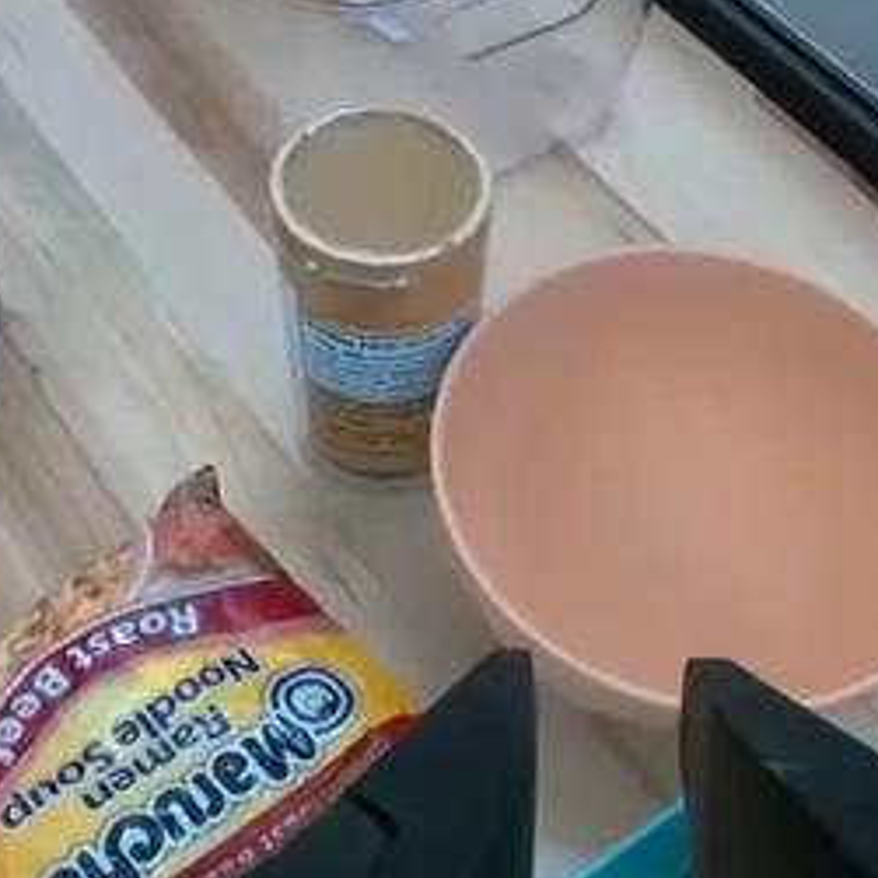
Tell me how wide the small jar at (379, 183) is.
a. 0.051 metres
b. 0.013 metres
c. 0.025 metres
a. 0.051 metres
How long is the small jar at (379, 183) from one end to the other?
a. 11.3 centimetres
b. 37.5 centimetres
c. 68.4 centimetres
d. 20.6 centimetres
a. 11.3 centimetres
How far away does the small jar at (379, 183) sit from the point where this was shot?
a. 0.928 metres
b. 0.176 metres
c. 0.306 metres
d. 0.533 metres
c. 0.306 metres
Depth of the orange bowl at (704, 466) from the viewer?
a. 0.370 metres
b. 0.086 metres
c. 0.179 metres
a. 0.370 metres
